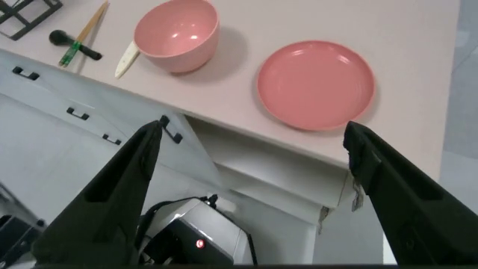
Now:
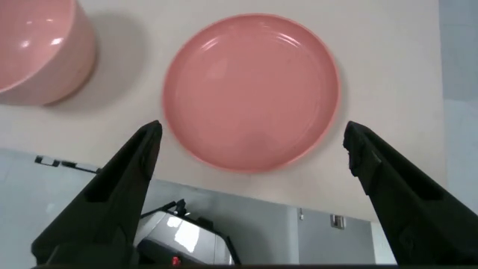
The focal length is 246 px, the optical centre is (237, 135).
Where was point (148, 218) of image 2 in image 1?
[184, 202]
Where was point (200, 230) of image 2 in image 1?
[227, 222]
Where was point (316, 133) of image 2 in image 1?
[358, 116]
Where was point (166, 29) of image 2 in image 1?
[263, 42]
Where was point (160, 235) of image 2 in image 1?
[192, 218]
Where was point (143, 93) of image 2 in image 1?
[243, 77]
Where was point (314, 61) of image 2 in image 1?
[363, 75]
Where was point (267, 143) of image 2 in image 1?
[323, 120]
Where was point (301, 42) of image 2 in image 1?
[356, 63]
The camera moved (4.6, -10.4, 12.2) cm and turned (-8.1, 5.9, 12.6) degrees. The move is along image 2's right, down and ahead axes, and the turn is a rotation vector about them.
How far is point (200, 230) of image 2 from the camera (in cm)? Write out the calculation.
Same point in image 1: (227, 222)
Lens distortion: small
Corrected for the turn = (227, 222) rotated by (8.1, -5.9, -12.6) degrees = (217, 188)
Shift in y = 188 − 230 = -42 px
Pixels from centre = 188 − 135 = 53 px
Depth = (focal length × move down − pixels from centre × move ahead) ÷ shift = (246 × (-10.4) − 53 × 12.2) ÷ (-42) = (-2558.4 − 646.6) ÷ (-42) = -3205 ÷ (-42) = 76.3 cm
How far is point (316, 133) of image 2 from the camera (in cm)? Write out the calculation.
Same point in image 1: (358, 116)
Lens distortion: small
Corrected for the turn = (358, 116) rotated by (8.1, -5.9, -12.6) degrees = (320, 59)
Shift in y = 59 − 133 = -74 px
Pixels from centre = 59 − 135 = -76 px
Depth = (focal length × move down − pixels from centre × move ahead) ÷ shift = (246 × (-10.4) − (-76) × 12.2) ÷ (-74) = (-2558.4 − (-927.2)) ÷ (-74) = -1631.2 ÷ (-74) = 22.0 cm
